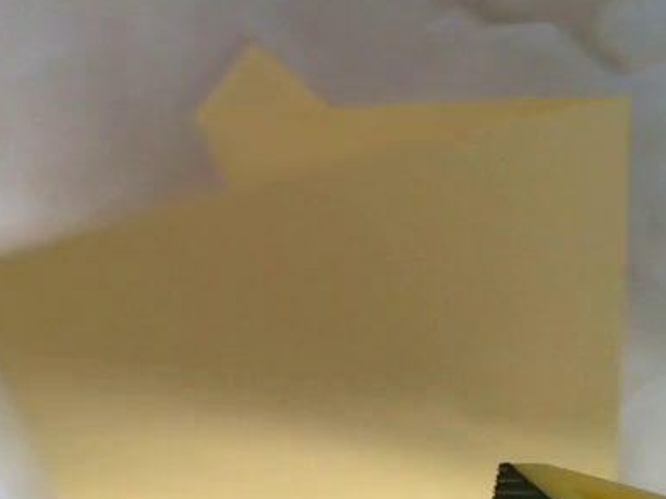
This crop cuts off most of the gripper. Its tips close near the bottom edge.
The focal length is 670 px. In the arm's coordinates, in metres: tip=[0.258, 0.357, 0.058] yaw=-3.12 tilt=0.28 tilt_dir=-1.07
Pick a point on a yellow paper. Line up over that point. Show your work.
Yellow paper: pixel (275, 380)
Going straight down, the gripper lands at: (268, 367)
Gap right in the picture ~ 0.001 m
Gap up in the picture ~ -0.003 m
Picture right, in the arm's axes = (cos(yaw), sin(yaw)) = (cos(-3.12), sin(-3.12)) = (-1.000, -0.022)
Picture up, in the arm's axes = (-sin(yaw), cos(yaw)) = (0.022, -1.000)
Move = gap right * picture right + gap up * picture up = 0.001 * (-1.000, -0.022) + (-0.003) * (0.022, -1.000) = (-0.001, 0.003) m
Target = tip + move = (0.258, 0.357) + (-0.001, 0.003) = (0.257, 0.360) m
Length of the move = sqrt((-0.001)**2 + 0.003**2) = 0.003 m
Lined up to begin with (within 0.02 m)? 0.003 < 0.02, so yes
